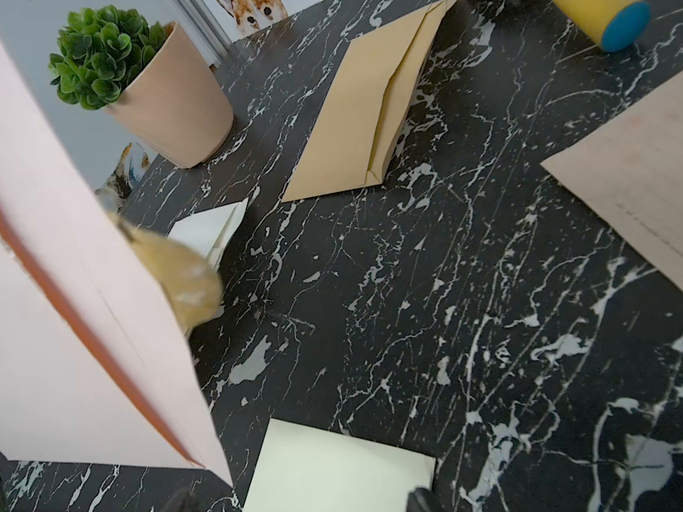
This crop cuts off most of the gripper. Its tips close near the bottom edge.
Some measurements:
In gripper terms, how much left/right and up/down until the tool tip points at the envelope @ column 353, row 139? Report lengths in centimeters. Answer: right by 4.1 and up by 3.8
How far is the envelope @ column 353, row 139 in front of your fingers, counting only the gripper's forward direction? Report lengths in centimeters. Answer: 29.9
